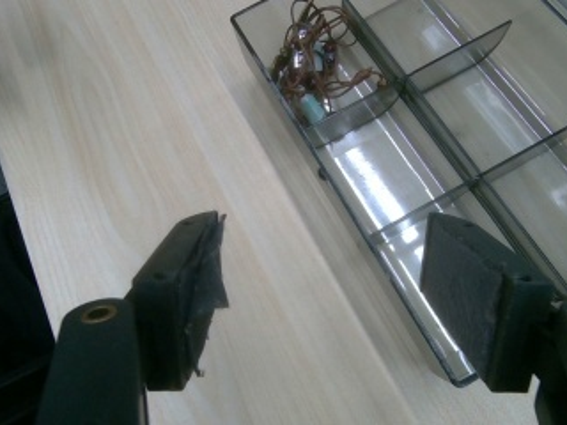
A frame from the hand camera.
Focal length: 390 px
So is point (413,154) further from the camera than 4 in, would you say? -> yes
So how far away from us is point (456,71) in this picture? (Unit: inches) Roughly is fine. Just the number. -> 8
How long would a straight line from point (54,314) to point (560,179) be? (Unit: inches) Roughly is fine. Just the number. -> 10
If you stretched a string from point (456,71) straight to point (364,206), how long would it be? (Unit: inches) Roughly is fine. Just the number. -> 3
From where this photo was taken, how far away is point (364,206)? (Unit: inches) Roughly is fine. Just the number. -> 8
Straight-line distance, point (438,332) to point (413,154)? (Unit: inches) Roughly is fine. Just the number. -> 3
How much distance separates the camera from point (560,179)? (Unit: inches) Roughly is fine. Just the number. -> 7
